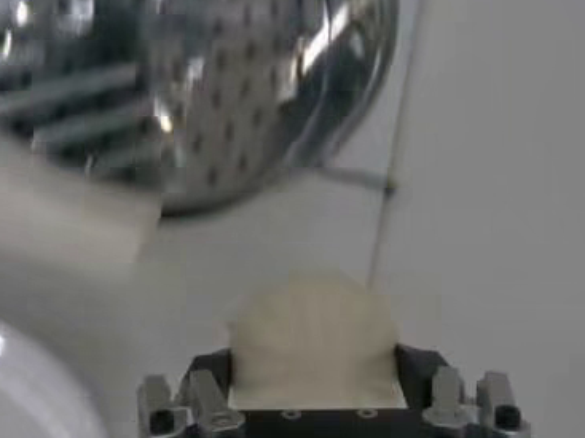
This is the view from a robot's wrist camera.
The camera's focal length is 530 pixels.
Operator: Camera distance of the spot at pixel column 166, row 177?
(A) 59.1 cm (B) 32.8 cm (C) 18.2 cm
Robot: B
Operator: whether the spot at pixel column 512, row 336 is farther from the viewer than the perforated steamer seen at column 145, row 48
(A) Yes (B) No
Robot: A
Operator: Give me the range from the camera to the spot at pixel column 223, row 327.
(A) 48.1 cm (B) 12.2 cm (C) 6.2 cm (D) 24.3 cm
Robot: A
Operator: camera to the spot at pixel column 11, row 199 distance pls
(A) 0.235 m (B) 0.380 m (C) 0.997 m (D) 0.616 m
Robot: A
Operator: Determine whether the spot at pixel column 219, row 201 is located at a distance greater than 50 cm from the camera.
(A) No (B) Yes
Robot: A
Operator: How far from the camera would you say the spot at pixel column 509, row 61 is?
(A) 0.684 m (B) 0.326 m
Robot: A
